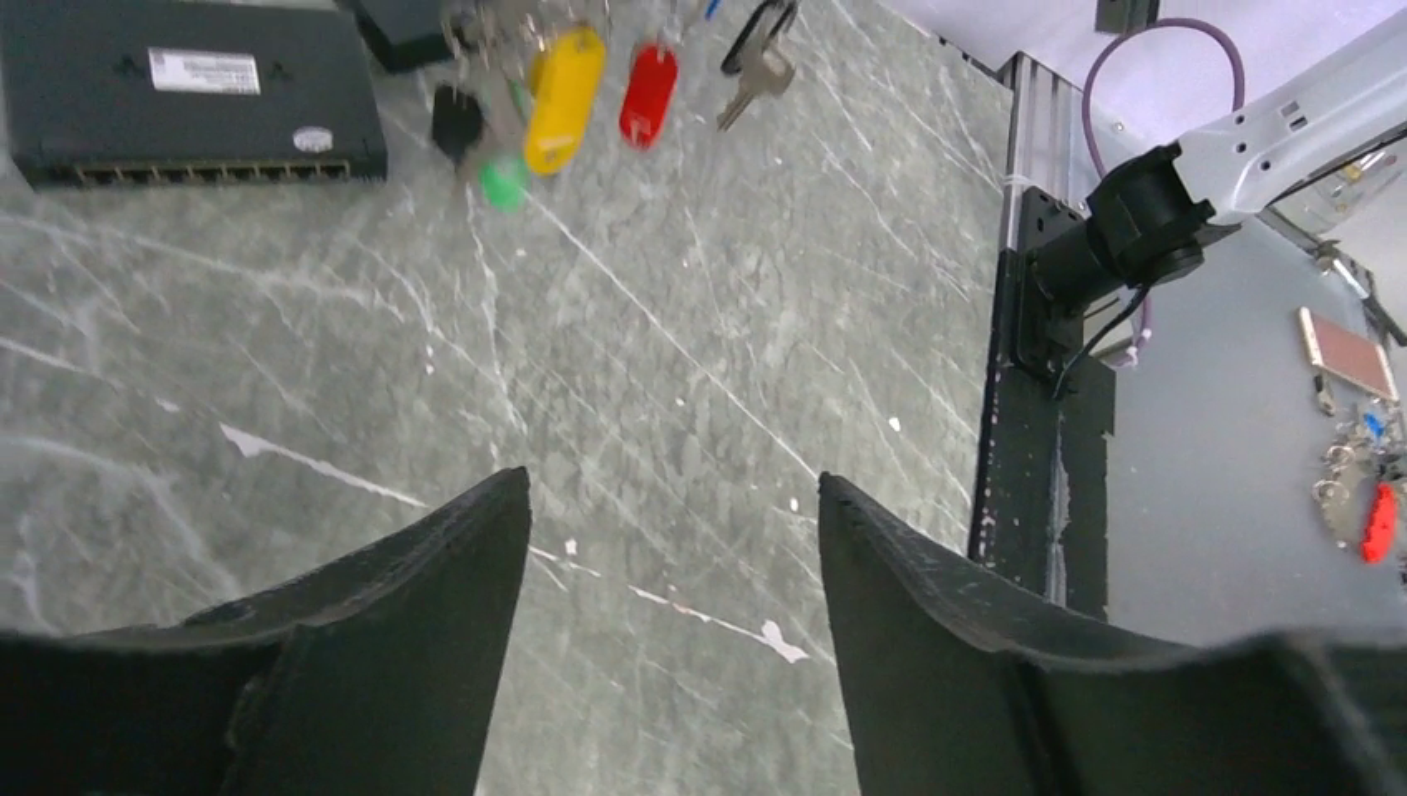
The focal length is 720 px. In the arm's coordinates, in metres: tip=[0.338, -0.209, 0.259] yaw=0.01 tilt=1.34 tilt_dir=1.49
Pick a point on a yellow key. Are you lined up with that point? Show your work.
Yellow key: at (569, 67)
Where the gripper would land, going straight down: (509, 626)
Offset right in the picture ≈ -0.030 m, ignoring height (the point only appears right of the landing spot because of the viewpoint)
Offset up in the picture ≈ 0.128 m
Picture right, in the arm's axes = (cos(yaw), sin(yaw)) = (cos(0.01), sin(0.01)) = (1.000, 0.010)
Picture up, in the arm's axes = (-sin(yaw), cos(yaw)) = (-0.010, 1.000)
Move = offset right × picture right + offset up × picture up = -0.030 × (1.000, 0.010) + 0.128 × (-0.010, 1.000) = (-0.031, 0.128) m
Goal = tip + move = (0.338, -0.209) + (-0.031, 0.128) = (0.307, -0.081) m
Distance to move = √((-0.031)² + 0.128²) = 0.132 m
Lined up (within 0.02 m)? 0.132 ≥ 0.02, so no
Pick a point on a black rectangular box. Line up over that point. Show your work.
Black rectangular box: at (163, 92)
Where the gripper would land, going straight down: (509, 626)
Offset right in the picture ≈ -0.206 m
Offset up in the picture ≈ 0.240 m
Picture right, in the arm's axes = (cos(yaw), sin(yaw)) = (cos(0.01), sin(0.01)) = (1.000, 0.010)
Picture up, in the arm's axes = (-sin(yaw), cos(yaw)) = (-0.010, 1.000)
Move = offset right × picture right + offset up × picture up = -0.206 × (1.000, 0.010) + 0.240 × (-0.010, 1.000) = (-0.208, 0.238) m
Goal = tip + move = (0.338, -0.209) + (-0.208, 0.238) = (0.130, 0.029) m
Distance to move = √((-0.208)² + 0.238²) = 0.316 m
Lined up to begin with (within 0.02 m)? 0.316 ≥ 0.02, so no
